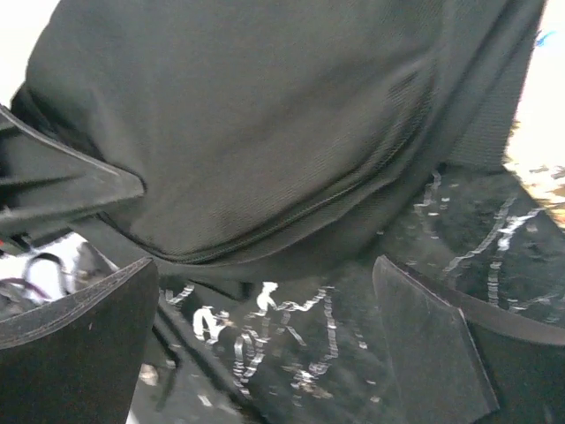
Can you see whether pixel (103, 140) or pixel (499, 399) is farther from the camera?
Pixel (103, 140).
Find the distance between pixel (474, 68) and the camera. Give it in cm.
~16.4 cm.
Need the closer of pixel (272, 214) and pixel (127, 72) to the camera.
Pixel (272, 214).
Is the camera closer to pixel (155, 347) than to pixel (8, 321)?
No.
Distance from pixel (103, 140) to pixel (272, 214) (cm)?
~12.8 cm.
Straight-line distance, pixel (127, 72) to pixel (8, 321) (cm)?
~19.4 cm.
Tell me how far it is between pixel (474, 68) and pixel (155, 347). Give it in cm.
~32.8 cm.
